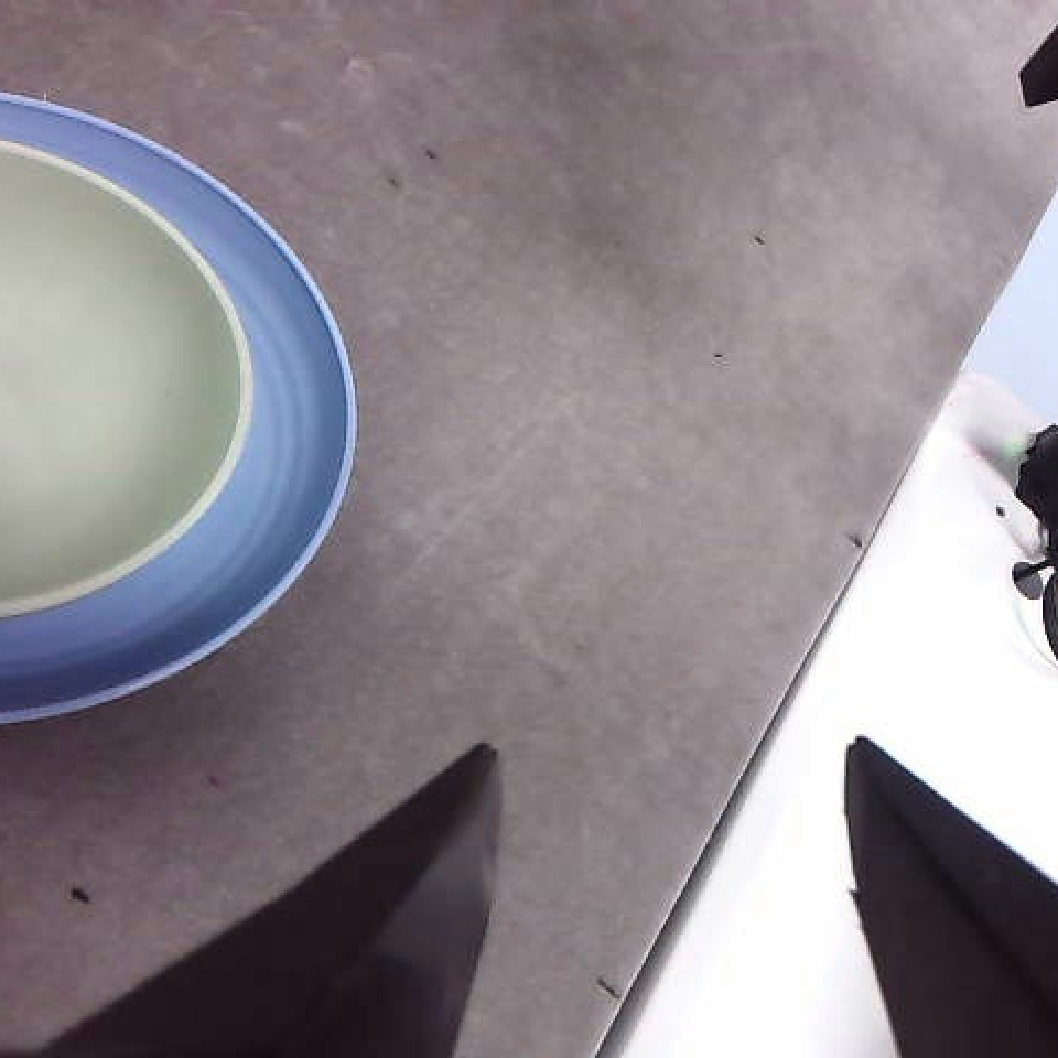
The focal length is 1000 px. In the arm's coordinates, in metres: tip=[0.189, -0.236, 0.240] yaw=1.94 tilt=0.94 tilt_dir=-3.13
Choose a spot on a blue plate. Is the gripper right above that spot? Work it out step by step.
Blue plate: at (98, 649)
Going straight down, the gripper lands at: (370, 955)
Error right in the image ≈ -0.089 m
Error up in the image ≈ 0.073 m
Image right, in the arm's axes = (cos(yaw), sin(yaw)) = (cos(1.94), sin(1.94)) = (-0.361, 0.933)
Image up, in the arm's axes = (-sin(yaw), cos(yaw)) = (-0.933, -0.361)
Move = error right × image right + error up × image up = -0.089 × (-0.361, 0.933) + 0.073 × (-0.933, -0.361) = (-0.036, -0.109) m
Target = tip + move = (0.189, -0.236) + (-0.036, -0.109) = (0.153, -0.345) m
Distance to move = √((-0.036)² + (-0.109)²) = 0.115 m
Lined up (within 0.02 m)? 0.115 ≥ 0.02, so no
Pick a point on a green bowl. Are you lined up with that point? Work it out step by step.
Green bowl: at (102, 364)
Going straight down, the gripper lands at: (370, 955)
Error right in the image ≈ -0.109 m
Error up in the image ≈ 0.169 m
Image right, in the arm's axes = (cos(yaw), sin(yaw)) = (cos(1.94), sin(1.94)) = (-0.361, 0.933)
Image up, in the arm's axes = (-sin(yaw), cos(yaw)) = (-0.933, -0.361)
Move = error right × image right + error up × image up = -0.109 × (-0.361, 0.933) + 0.169 × (-0.933, -0.361) = (-0.118, -0.163) m
Target = tip + move = (0.189, -0.236) + (-0.118, -0.163) = (0.071, -0.399) m
Distance to move = √((-0.118)² + (-0.163)²) = 0.201 m
Lined up (within 0.02 m)? 0.201 ≥ 0.02, so no
